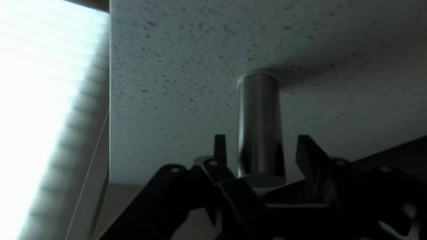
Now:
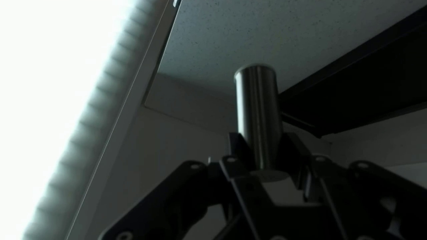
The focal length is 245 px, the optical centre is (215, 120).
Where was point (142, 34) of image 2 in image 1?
[91, 125]
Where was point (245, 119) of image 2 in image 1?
moved
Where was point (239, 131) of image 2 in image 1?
moved
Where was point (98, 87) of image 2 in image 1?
[32, 213]
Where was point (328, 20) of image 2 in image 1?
[331, 135]
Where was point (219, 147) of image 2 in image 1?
out of view
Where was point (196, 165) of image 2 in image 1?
on the gripper
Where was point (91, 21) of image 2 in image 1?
[20, 123]
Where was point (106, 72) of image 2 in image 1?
[44, 188]
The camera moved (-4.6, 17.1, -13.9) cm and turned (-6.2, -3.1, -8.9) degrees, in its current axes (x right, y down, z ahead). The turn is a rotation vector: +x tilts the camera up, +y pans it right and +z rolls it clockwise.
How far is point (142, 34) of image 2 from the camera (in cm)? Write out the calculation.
Match in image 1: (91, 125)
Lens distortion: small
Corrected for the turn = (91, 125) rotated by (6.2, 3.1, 8.9) degrees = (109, 81)
Parallax in y = 81 − 34 = 47 px
Pixels from centre = 81 − 120 = -39 px
Depth = (focal length × move down − pixels from centre × move ahead) / parallax = (245 × 17.1 − (-39) × (-13.9)) / 47 = (4189.5 − 542.1) / 47 = 3647.4 / 47 = 77.6 cm
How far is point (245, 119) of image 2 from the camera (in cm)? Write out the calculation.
Match in image 1: it moved, so can't triangulate
Depth ≈ 16.9 cm
